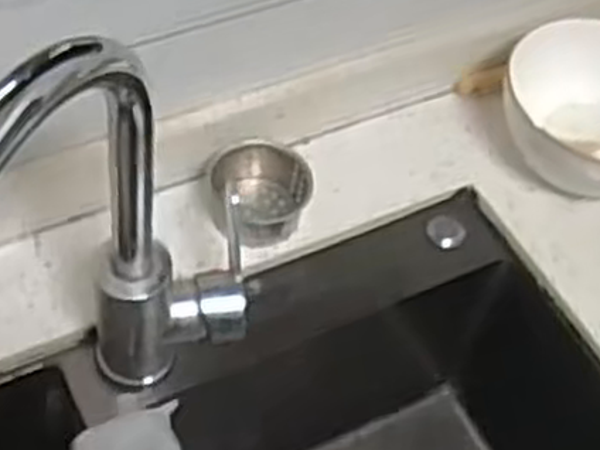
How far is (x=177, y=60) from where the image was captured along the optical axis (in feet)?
2.241

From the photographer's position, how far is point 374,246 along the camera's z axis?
0.799 metres

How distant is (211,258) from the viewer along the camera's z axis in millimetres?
755

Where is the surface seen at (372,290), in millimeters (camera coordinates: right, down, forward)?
(55, 50, 801)

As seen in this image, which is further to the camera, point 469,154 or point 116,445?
point 469,154

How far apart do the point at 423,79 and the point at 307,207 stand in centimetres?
16.6

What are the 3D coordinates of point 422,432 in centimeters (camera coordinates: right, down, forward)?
(10.3, 17.5, 90.1)

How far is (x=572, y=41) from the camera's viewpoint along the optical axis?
2.655 feet

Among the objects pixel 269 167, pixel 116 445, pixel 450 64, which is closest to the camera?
pixel 116 445

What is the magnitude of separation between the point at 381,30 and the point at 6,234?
1.039 ft

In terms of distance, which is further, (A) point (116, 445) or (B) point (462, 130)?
(B) point (462, 130)

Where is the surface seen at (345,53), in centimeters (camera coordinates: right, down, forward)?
(3.5, -13.0, 79.0)

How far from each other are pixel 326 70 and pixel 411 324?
267mm

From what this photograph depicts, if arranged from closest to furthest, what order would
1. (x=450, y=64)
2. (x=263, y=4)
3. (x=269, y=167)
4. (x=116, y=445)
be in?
(x=116, y=445) < (x=263, y=4) < (x=269, y=167) < (x=450, y=64)

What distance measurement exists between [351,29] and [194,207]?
0.579 ft

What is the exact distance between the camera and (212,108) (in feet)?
2.440

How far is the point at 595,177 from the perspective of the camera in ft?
2.582

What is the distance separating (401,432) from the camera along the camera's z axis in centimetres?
90.0

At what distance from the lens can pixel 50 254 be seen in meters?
0.739

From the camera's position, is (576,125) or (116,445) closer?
(116,445)

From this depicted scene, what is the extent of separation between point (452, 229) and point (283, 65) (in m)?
0.182

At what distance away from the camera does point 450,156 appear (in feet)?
2.738

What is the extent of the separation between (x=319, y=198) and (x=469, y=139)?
14.3cm
